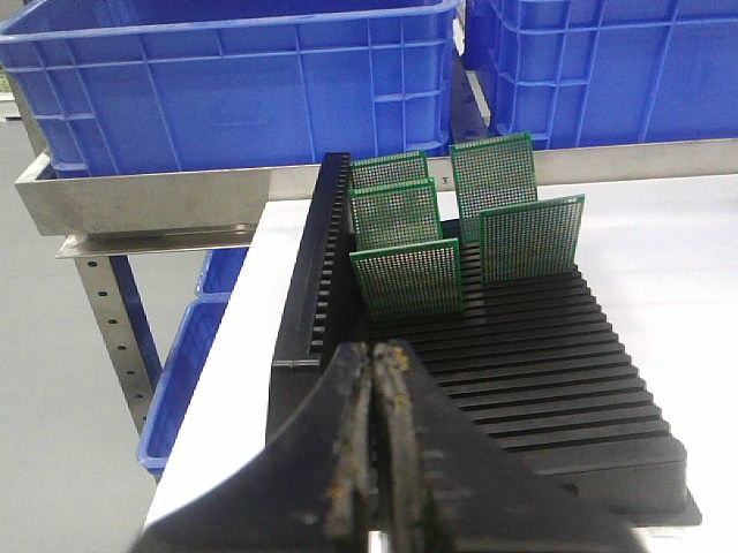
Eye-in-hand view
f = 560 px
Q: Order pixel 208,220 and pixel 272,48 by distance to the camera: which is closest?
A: In the depth comparison of pixel 208,220 and pixel 272,48, the closer one is pixel 272,48.
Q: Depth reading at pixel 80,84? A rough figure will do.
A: Looking through the camera, pixel 80,84 is about 514 mm away.
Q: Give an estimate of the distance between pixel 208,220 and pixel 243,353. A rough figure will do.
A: The vector from pixel 208,220 to pixel 243,353 has a length of 247 mm.
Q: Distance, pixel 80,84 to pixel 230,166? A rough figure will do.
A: Between pixel 80,84 and pixel 230,166, the distance is 148 mm.
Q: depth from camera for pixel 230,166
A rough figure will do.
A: The z-distance from the camera to pixel 230,166 is 572 mm.
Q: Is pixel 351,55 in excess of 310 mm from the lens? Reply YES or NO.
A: YES
